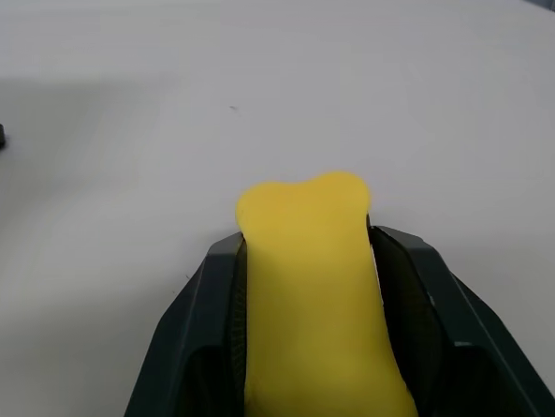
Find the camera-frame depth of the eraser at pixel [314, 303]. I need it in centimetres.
Roughly 8.1 centimetres.
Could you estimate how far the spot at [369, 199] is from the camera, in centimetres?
Roughly 10.3 centimetres.
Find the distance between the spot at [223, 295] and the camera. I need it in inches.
Maybe 2.6 inches.
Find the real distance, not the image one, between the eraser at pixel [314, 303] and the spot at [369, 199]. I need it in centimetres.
About 3.7 centimetres, straight-line.
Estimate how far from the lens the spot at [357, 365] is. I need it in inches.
2.9 inches or so.
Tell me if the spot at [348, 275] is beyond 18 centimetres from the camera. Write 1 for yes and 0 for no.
0
